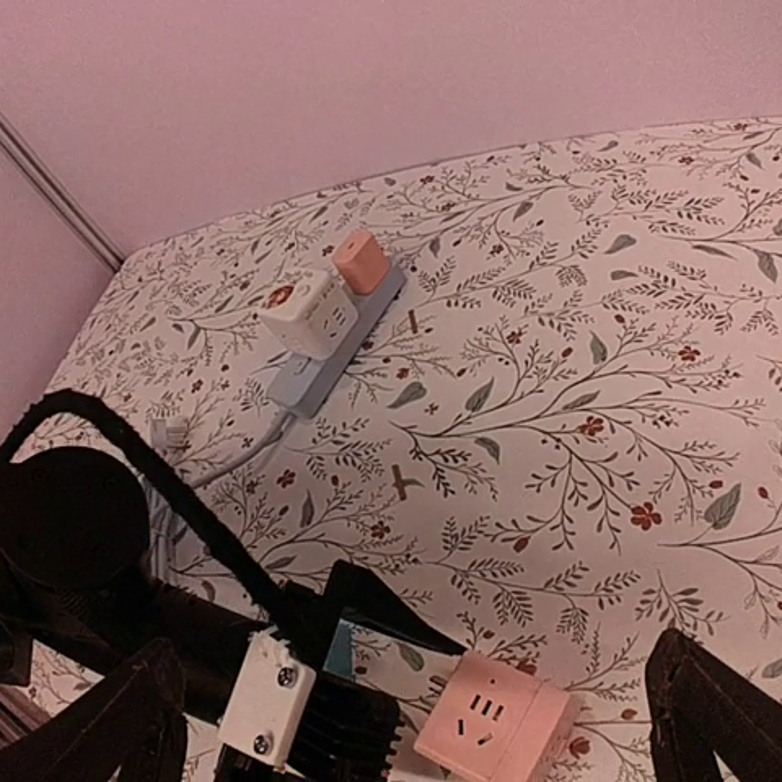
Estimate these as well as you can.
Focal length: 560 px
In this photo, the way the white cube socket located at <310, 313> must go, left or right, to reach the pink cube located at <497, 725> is right.
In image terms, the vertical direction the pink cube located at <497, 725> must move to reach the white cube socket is up.
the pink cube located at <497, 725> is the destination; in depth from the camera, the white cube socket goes closer
